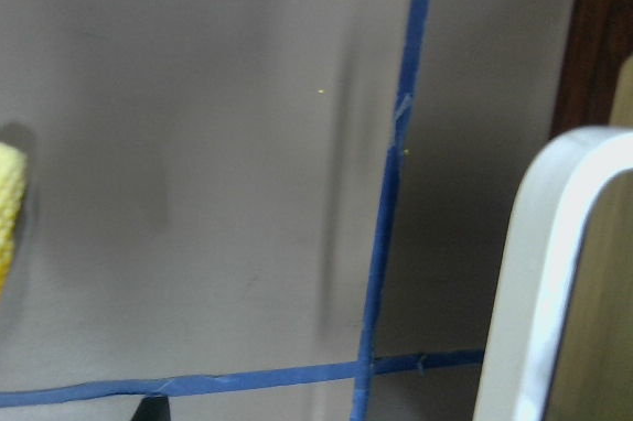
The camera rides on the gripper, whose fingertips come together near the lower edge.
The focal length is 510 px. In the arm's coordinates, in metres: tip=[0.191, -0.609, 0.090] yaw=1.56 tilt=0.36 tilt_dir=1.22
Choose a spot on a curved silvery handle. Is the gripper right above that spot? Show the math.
Curved silvery handle: at (545, 287)
Spot straight below the gripper: (240, 294)
Offset right in the image ≈ 0.054 m
Offset up in the image ≈ 0.043 m
Image right, in the arm's axes = (cos(yaw), sin(yaw)) = (cos(1.56), sin(1.56)) = (0.011, 1.000)
Image up, in the arm's axes = (-sin(yaw), cos(yaw)) = (-1.000, 0.011)
Move = offset right × image right + offset up × image up = 0.054 × (0.011, 1.000) + 0.043 × (-1.000, 0.011) = (-0.042, 0.054) m
New position = tip + move = (0.191, -0.609) + (-0.042, 0.054) = (0.149, -0.555) m
Length of the move = √((-0.042)² + 0.054²) = 0.068 m
Lined up (within 0.02 m)? 0.068 ≥ 0.02, so no
